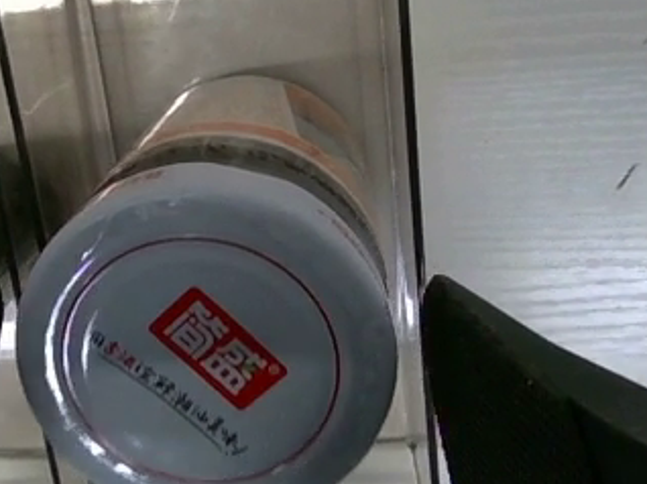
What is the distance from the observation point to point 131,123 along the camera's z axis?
0.208 m

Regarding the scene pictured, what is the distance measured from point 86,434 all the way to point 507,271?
0.133 meters

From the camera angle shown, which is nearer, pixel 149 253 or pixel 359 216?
pixel 149 253

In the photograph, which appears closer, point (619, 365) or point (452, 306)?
point (452, 306)

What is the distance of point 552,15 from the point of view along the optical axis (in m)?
0.199

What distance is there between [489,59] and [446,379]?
99 millimetres

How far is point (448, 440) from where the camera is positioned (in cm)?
13.4

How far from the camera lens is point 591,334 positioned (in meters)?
0.231

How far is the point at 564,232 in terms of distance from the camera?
220mm

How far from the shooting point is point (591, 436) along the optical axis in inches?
3.21

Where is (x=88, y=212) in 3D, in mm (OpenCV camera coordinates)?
(-36, -4, 118)

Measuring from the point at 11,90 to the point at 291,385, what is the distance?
0.130 m

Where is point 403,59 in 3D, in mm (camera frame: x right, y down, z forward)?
(20, -46, 201)

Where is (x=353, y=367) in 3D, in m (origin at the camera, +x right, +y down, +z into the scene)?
(0.004, 0.018, 0.121)

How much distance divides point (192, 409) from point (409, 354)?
0.390 feet

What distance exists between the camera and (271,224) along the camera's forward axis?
11.5 cm

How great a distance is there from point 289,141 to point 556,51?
0.092 m

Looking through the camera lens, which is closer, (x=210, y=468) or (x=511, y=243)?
(x=210, y=468)

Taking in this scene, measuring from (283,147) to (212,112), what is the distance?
2.7cm

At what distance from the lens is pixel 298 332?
0.392 ft

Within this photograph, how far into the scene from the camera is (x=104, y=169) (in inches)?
8.38

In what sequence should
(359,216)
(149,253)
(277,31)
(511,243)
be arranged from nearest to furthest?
1. (149,253)
2. (359,216)
3. (277,31)
4. (511,243)

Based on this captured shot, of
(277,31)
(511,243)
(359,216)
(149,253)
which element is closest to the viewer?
(149,253)
